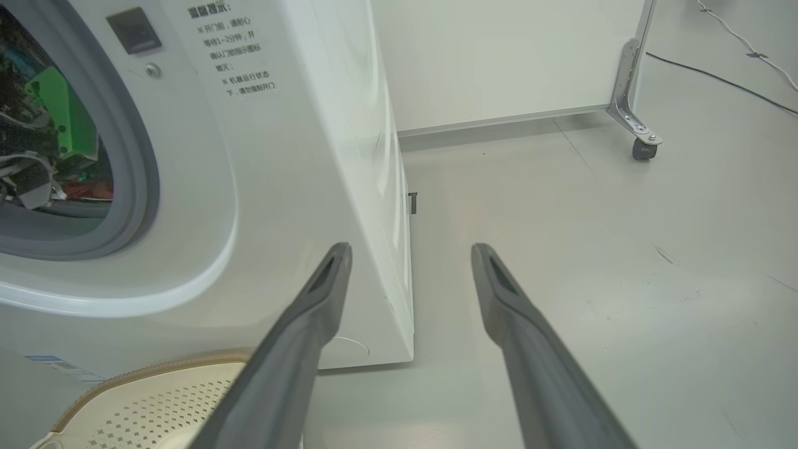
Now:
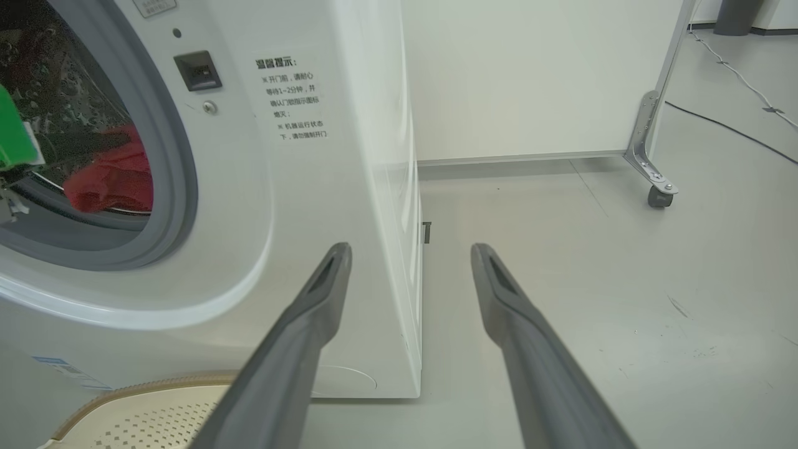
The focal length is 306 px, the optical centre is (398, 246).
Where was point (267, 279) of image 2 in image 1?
[240, 252]
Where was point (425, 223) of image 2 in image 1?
[411, 194]
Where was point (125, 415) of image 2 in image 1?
[123, 402]
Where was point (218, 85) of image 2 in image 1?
[157, 44]
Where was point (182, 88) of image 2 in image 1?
[121, 51]
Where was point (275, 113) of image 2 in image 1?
[218, 67]
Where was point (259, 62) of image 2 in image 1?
[192, 11]
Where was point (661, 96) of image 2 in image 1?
[641, 46]
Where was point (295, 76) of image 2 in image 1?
[232, 22]
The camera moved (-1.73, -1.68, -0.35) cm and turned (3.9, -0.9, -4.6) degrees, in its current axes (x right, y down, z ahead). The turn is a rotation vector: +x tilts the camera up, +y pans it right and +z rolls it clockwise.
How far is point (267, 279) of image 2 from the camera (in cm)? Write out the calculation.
Match in image 1: (240, 252)
Lens distortion: small
Without the rotation = (240, 252) rotated by (-3.9, 0.9, 4.6) degrees = (245, 260)
Parallax in x = 245 - 267 = -22 px
Pixels from centre = 245 - 398 = -153 px
Depth = (focal length * move right - pixels from centre * move ahead) / parallax = (306 * (-1.73) - (-153) * (-0.35)) / (-22) = (-529.38 - 53.55) / (-22) = -582.93 / (-22) = 26.5 cm
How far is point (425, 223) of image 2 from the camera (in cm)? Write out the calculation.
Match in image 1: (411, 194)
Lens distortion: small
Without the rotation = (411, 194) rotated by (-3.9, 0.9, 4.6) degrees = (419, 217)
Parallax in x = 419 - 425 = -6 px, too small to triangulate
Estimated depth: about 78.4 cm
